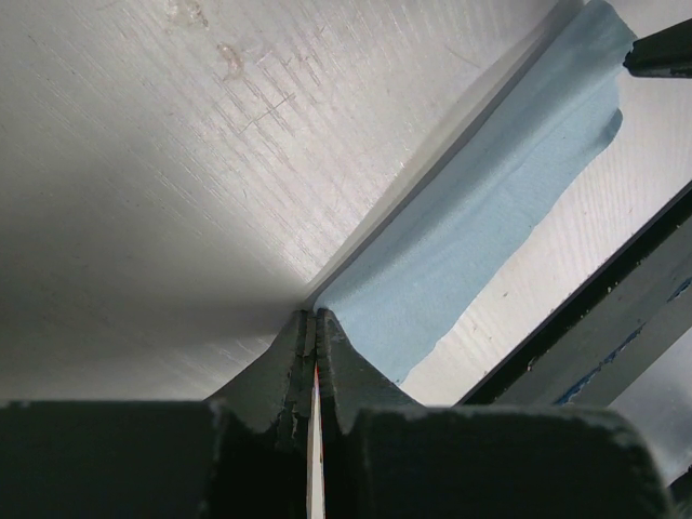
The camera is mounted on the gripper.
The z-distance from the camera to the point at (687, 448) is 57.5 cm.
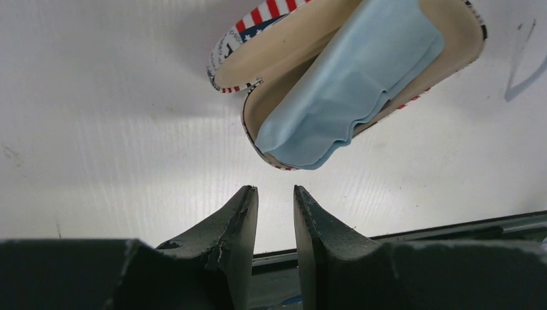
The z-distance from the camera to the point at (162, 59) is 15.1 cm.
